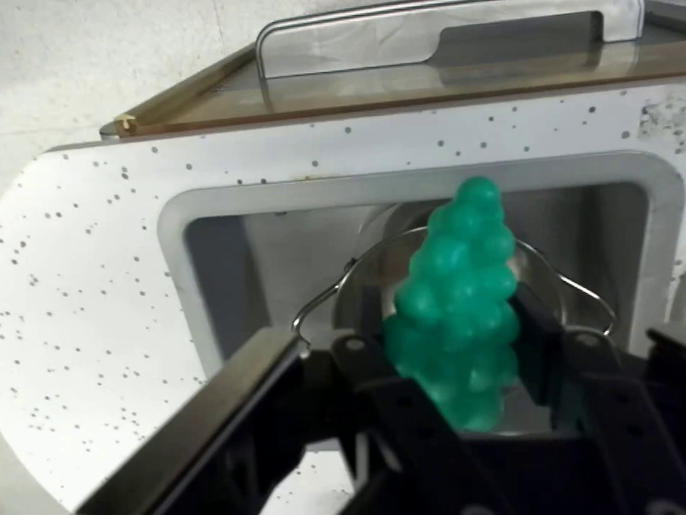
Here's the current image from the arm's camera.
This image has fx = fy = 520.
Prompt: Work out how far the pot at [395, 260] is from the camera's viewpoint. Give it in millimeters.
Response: 285 mm

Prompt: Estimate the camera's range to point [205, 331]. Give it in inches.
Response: 11.7 in

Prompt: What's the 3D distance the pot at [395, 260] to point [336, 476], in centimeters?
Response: 16.2 cm

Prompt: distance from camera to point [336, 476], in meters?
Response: 0.351 m

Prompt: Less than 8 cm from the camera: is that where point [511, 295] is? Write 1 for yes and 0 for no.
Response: 0

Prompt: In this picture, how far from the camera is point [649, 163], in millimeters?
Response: 226 mm

